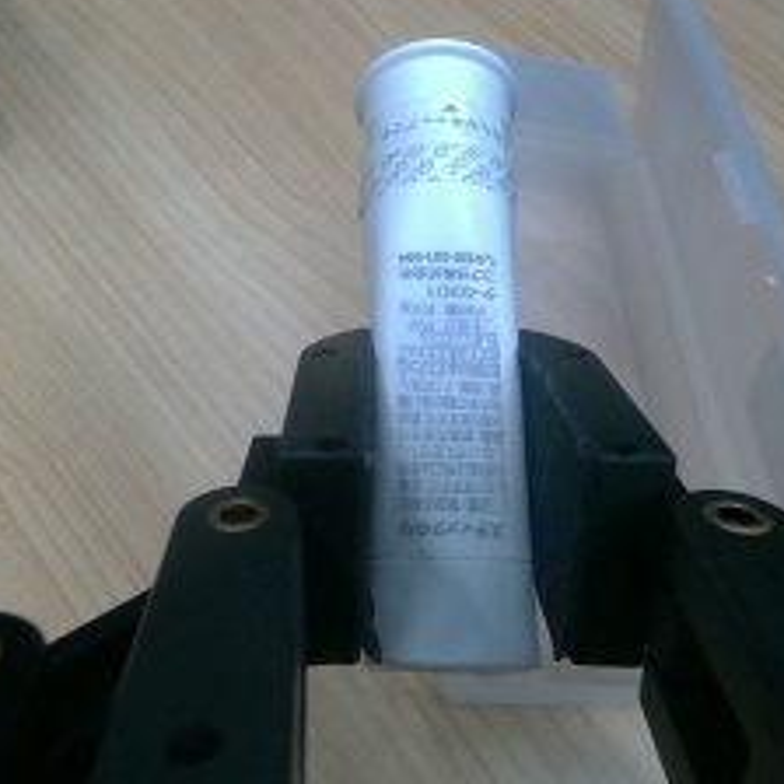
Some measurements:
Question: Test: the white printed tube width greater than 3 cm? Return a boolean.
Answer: False

